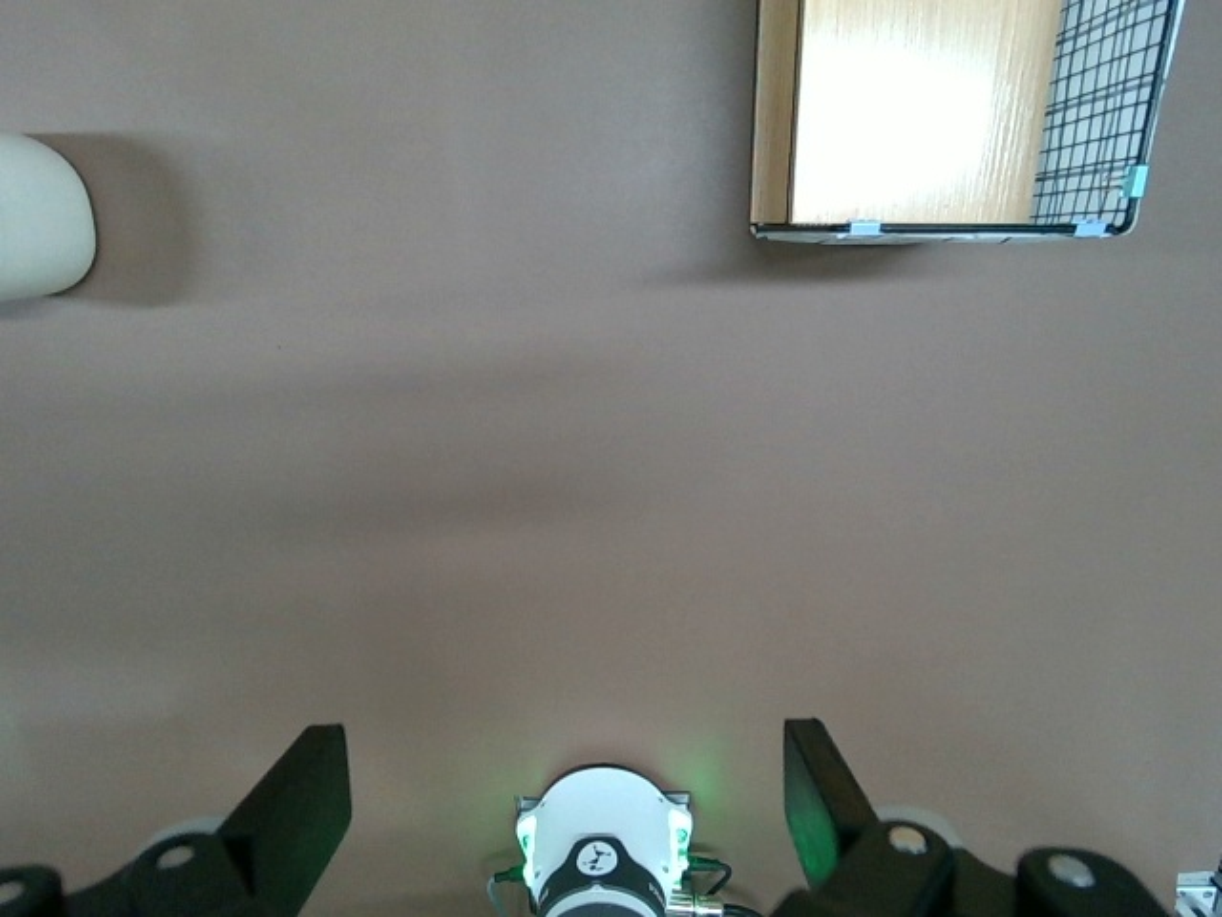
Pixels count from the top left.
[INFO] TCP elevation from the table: 52 cm
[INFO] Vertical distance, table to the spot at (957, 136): 15 cm
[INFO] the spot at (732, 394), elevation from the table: 0 cm
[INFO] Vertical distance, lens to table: 65 cm
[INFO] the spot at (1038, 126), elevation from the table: 15 cm
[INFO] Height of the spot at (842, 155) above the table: 15 cm
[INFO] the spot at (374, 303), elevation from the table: 0 cm
